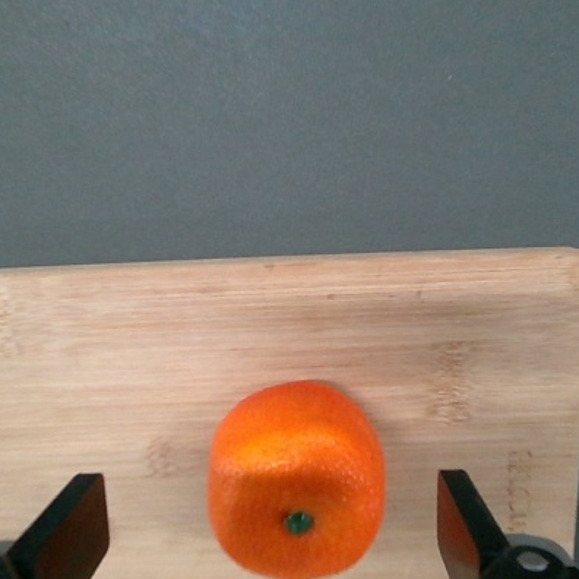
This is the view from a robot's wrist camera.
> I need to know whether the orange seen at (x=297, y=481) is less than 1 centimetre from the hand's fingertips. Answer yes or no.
no
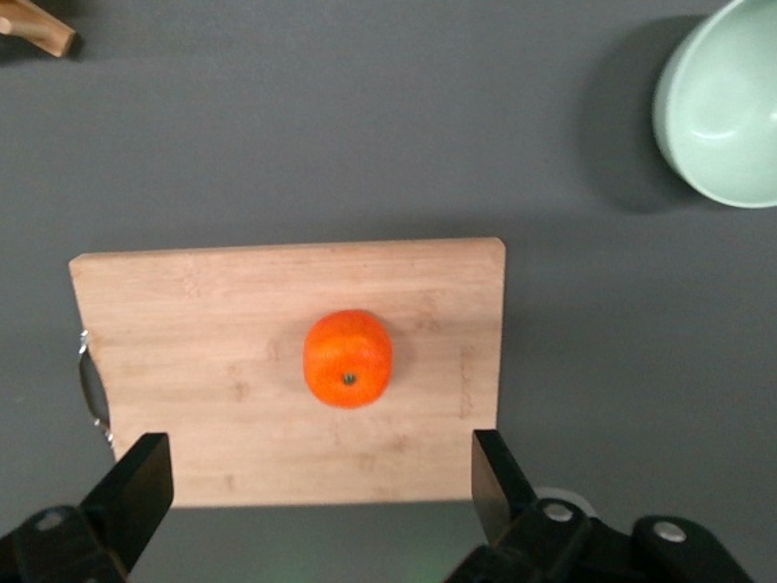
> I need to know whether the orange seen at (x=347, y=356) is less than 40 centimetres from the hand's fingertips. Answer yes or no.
yes
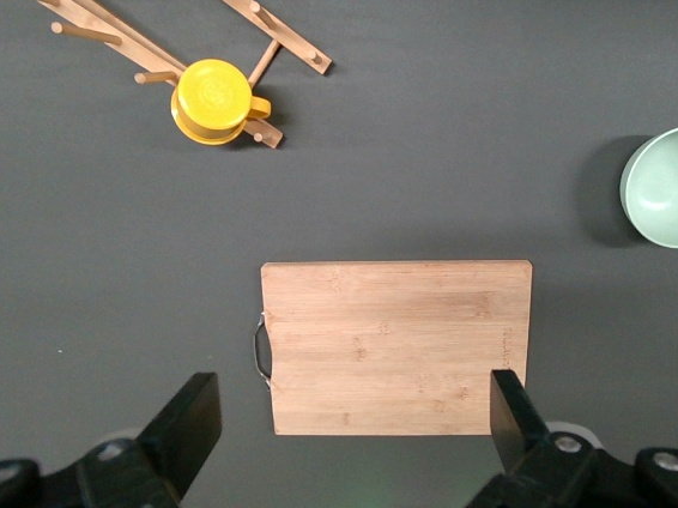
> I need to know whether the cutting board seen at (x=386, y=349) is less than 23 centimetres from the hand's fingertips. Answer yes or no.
no
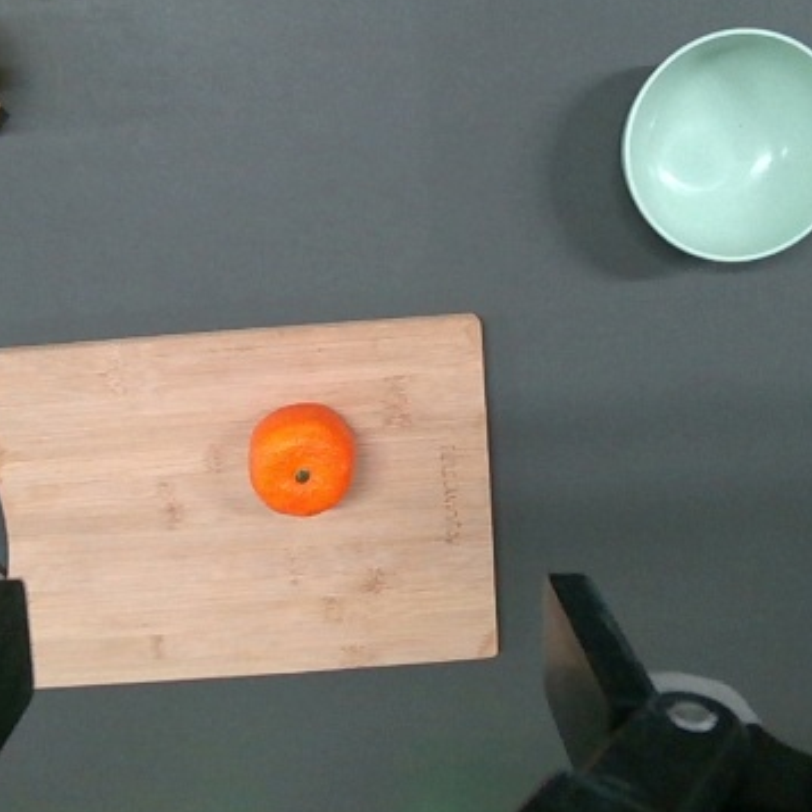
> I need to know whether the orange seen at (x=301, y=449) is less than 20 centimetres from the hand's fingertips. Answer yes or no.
no
